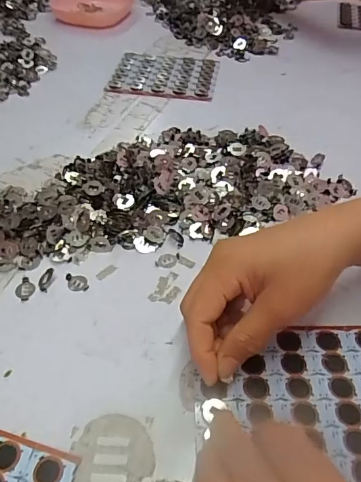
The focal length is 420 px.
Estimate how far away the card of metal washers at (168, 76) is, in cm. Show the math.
Edges: (113, 72), (215, 81)
True size ≈ 14.8 cm
Apparent size = √((215 - 113)² + (81 - 72)²) = 102 px
Depth = focal length × true size / apparent size = 420 × 14.8 / 102 = 60.9 cm
